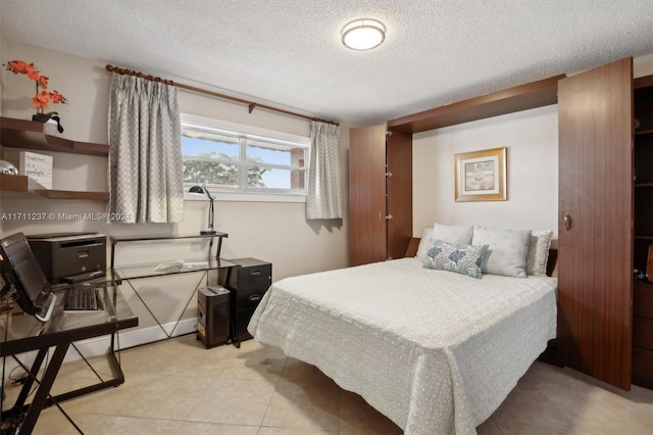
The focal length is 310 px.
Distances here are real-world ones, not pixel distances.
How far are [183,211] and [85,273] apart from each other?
2.92 feet

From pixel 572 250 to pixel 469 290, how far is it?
91cm

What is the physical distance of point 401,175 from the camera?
3832 mm

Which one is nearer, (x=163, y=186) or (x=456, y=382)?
(x=456, y=382)

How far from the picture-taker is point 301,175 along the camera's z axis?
12.6 feet

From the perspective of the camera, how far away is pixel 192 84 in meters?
2.88

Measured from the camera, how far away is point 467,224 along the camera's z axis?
3.43m

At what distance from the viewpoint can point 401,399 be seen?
1382 millimetres

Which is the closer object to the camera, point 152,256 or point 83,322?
point 83,322

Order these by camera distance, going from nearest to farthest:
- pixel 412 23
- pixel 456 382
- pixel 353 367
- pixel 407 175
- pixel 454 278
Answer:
pixel 456 382
pixel 353 367
pixel 412 23
pixel 454 278
pixel 407 175

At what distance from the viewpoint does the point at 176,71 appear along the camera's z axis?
2.67m

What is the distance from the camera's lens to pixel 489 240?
2.75 meters

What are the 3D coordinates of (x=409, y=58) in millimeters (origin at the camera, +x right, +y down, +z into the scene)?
(656, -1251, 2410)

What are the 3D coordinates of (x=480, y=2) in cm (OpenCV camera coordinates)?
(88, -124, 176)

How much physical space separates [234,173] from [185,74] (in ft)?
3.37

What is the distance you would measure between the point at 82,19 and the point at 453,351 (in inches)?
113

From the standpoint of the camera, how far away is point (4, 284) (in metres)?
1.48

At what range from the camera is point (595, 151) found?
7.11 ft

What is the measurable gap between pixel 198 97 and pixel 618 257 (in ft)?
11.9

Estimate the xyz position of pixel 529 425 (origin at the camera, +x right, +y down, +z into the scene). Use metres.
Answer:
(1.13, 1.16, 1.70)

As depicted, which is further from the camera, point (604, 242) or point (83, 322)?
point (604, 242)

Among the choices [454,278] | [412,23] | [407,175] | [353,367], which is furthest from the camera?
[407,175]

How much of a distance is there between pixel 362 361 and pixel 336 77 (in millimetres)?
2332
